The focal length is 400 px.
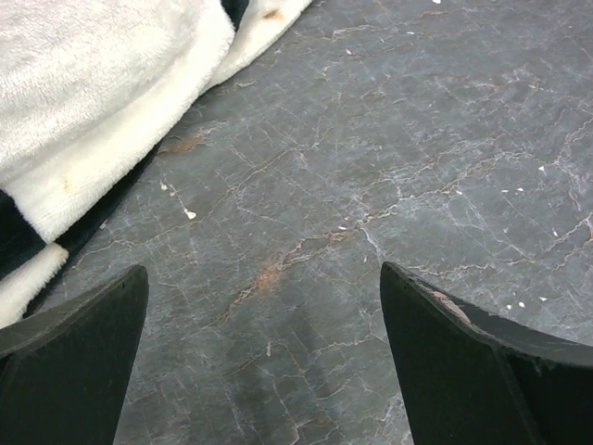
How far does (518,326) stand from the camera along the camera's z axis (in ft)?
0.309

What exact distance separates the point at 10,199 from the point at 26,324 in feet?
0.352

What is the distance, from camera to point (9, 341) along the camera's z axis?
0.255 ft

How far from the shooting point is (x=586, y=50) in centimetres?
33.6

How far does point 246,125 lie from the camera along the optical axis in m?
0.256

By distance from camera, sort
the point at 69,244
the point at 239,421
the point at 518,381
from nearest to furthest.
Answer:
the point at 518,381, the point at 239,421, the point at 69,244

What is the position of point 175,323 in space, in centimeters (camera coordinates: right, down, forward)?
(-5.9, 4.9, 19.0)

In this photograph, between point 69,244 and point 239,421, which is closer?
point 239,421

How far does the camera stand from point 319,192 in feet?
0.779

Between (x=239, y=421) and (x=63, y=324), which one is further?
(x=239, y=421)

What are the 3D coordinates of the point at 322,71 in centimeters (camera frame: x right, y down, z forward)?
(1.8, -10.8, 28.8)

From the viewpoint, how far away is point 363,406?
183 mm

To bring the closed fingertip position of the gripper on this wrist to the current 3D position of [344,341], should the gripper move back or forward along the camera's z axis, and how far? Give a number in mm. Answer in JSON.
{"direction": "forward", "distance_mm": 48}

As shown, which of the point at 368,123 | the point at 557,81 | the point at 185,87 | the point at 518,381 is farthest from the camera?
the point at 557,81

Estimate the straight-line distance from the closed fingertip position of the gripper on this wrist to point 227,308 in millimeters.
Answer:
58

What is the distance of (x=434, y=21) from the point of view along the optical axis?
33.3 cm

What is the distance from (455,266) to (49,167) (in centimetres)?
21.2

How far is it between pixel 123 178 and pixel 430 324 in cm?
18.5

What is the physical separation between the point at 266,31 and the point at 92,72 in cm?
15.7

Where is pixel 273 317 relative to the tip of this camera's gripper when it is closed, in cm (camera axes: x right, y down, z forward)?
(0.1, 2.8, 4.9)

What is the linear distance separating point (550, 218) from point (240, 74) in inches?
8.57

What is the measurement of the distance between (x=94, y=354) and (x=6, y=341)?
0.080ft

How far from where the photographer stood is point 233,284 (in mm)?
203

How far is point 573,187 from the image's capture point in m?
0.263

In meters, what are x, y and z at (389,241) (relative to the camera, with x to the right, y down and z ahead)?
(0.051, 0.011, 0.227)

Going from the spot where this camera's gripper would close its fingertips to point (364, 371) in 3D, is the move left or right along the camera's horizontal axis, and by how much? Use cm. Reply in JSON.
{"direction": "right", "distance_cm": 4.4}

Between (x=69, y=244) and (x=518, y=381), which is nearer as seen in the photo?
(x=518, y=381)
